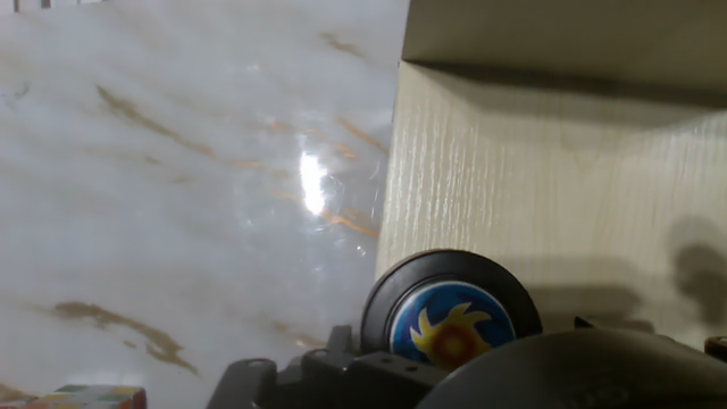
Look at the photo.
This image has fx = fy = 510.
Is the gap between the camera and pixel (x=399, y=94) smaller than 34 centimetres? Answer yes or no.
yes
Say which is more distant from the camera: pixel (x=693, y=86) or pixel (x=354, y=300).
pixel (x=354, y=300)
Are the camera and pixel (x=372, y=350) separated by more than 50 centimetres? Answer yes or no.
no
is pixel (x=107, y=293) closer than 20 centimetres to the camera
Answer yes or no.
no
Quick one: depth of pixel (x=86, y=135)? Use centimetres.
36.9
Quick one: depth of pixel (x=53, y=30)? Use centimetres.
37.4
